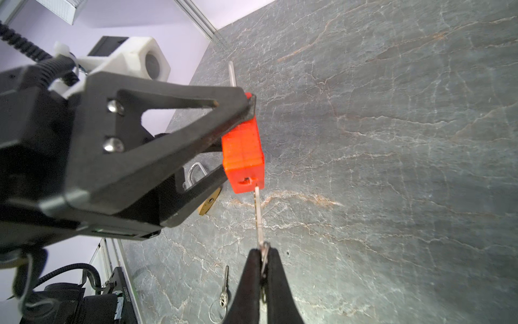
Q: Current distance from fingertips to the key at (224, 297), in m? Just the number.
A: 0.196
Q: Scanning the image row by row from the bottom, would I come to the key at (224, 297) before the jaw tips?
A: yes
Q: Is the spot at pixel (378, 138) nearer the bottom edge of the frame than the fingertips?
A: no
